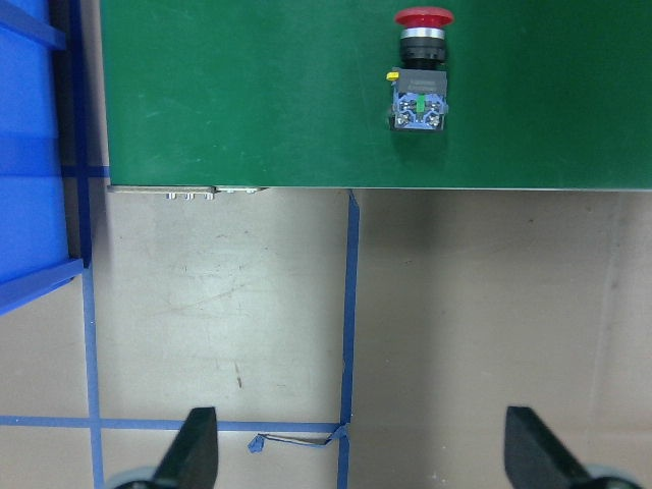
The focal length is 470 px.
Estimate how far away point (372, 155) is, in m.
0.346
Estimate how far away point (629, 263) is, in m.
0.435
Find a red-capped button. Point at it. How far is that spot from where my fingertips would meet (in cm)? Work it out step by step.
Where the fingertips would meet: pixel (365, 415), depth ≈ 16.0 cm
Red-capped button: pixel (411, 17), depth ≈ 31.8 cm
Ahead = object depth - fingertip depth = 31.8 - 16.0 = 15.8 cm
Right of the fingertips ≈ 4.3 cm
Down from the fingertips ≈ -21.2 cm
Straight-line distance = √(ahead² + right² + down²) = √(15.8² + 4.3² + (-21.2)²) = 26.8 cm
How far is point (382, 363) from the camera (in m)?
0.448
